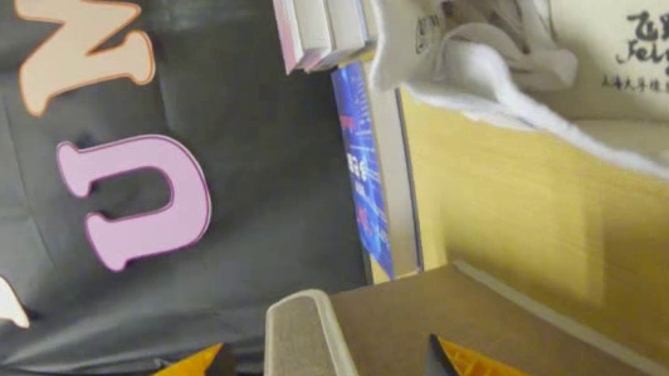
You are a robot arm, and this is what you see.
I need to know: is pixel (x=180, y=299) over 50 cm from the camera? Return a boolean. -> True
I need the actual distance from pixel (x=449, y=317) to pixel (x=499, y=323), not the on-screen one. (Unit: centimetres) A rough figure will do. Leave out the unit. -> 4
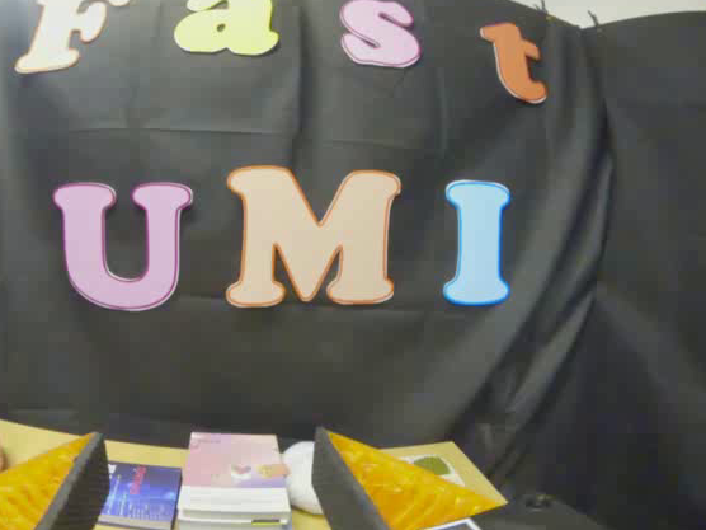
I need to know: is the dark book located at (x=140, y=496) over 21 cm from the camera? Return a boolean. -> True
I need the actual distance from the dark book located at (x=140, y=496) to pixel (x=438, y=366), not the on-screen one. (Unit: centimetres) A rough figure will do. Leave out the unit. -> 70
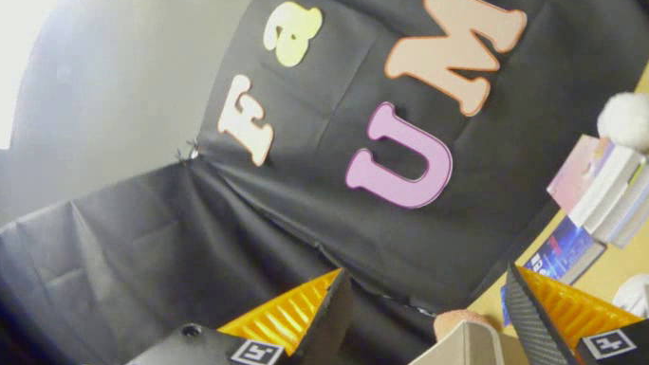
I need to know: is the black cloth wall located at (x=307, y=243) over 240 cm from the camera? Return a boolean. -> False
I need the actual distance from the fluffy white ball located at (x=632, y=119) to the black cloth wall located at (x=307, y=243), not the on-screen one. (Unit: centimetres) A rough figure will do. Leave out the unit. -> 106
